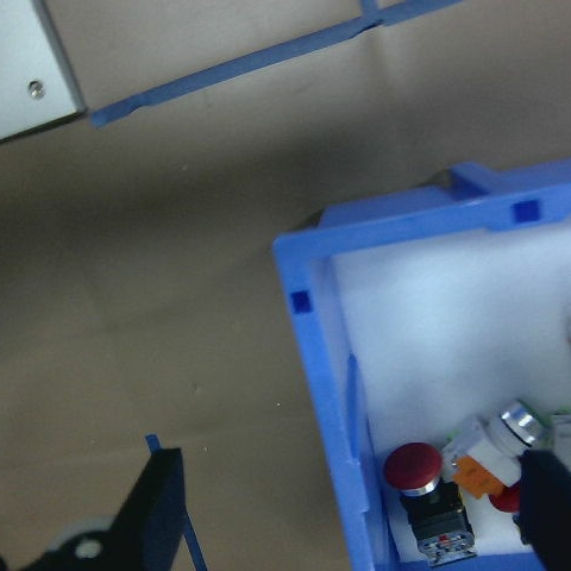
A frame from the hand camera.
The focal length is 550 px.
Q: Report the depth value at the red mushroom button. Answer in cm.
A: ~34.9 centimeters
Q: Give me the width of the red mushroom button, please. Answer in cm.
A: ~3.9 centimeters
